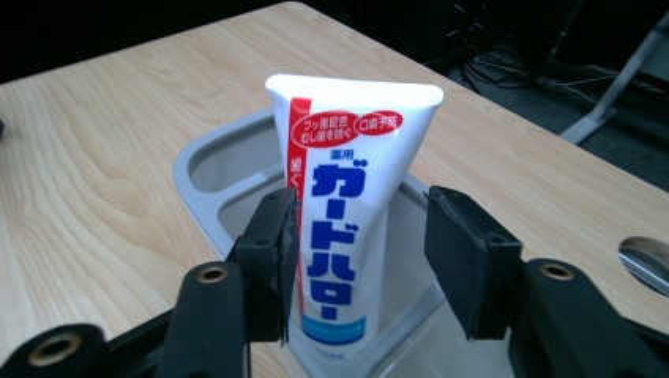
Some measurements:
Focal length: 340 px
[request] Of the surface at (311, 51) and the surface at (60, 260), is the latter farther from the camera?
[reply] no
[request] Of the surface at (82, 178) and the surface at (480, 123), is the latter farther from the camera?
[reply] yes
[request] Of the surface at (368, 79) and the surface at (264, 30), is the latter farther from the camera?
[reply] yes
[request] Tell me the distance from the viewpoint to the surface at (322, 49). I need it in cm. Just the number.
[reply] 44.2
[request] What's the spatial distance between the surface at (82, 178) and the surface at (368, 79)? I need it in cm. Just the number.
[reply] 29.9
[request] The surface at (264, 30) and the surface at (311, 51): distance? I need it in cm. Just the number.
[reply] 8.7
